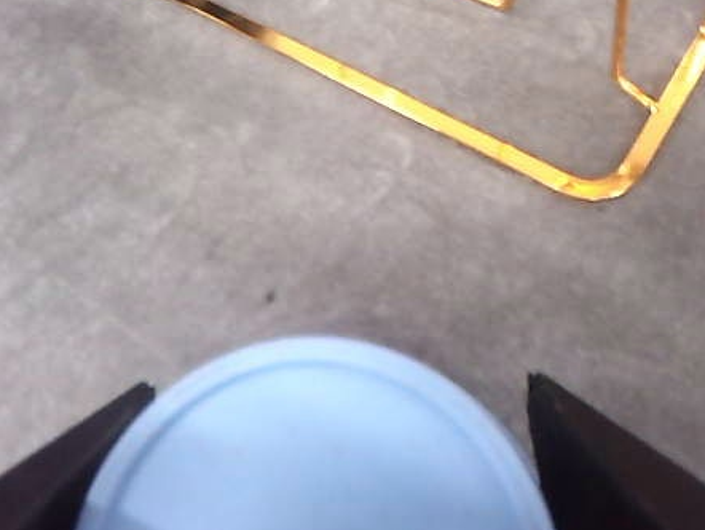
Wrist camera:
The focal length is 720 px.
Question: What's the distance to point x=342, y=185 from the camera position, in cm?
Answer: Maybe 21.5 centimetres.

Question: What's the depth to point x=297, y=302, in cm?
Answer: The camera is 20.8 centimetres from point x=297, y=302.

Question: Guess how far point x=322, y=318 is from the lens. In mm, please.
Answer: Point x=322, y=318 sits about 205 millimetres away.

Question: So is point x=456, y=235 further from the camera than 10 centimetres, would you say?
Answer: yes

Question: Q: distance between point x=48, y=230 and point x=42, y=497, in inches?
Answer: ~6.4 inches

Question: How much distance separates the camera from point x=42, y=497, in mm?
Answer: Roughly 85 millimetres from the viewpoint.

